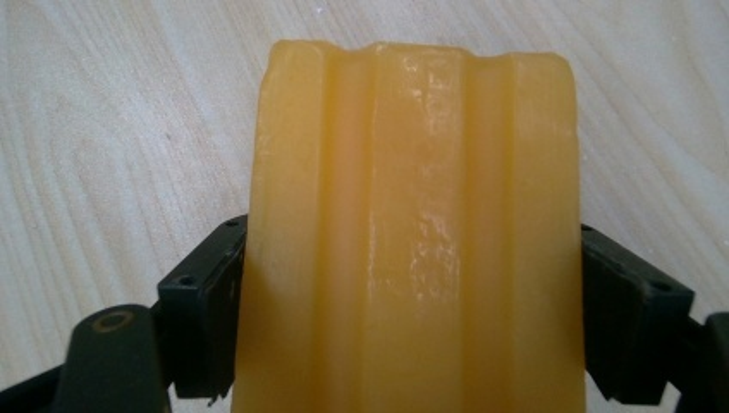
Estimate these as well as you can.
(1) Pixel 191,47 is how far from pixel 367,277 (centimetres)? No need to be exact.
Solution: 9 cm
(2) How far is pixel 425,141 from where the picture was taken (centimetres)? No need to be exact.
Solution: 8 cm
(3) For my depth test, please say which of pixel 334,179 and pixel 724,171 is the farther object.
Solution: pixel 724,171
(4) Quick one: depth of pixel 382,298 (centimetres)? No need to be exact.
Solution: 7 cm
(5) Please give distance of pixel 425,141 from pixel 334,179. (Unit: centimetres) No need to be exact.
Solution: 2 cm
(6) What's the depth of pixel 367,277 in this frame (centimetres)? No need to be exact.
Solution: 7 cm
